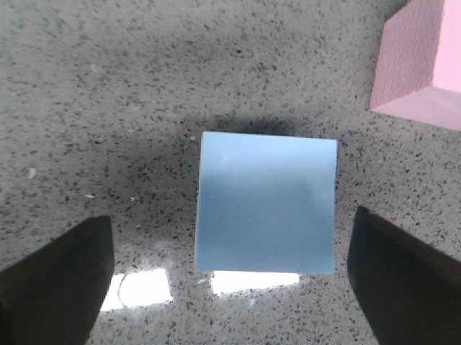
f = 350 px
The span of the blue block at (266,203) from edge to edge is 60 millimetres.
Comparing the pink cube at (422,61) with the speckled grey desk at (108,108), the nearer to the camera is the pink cube.
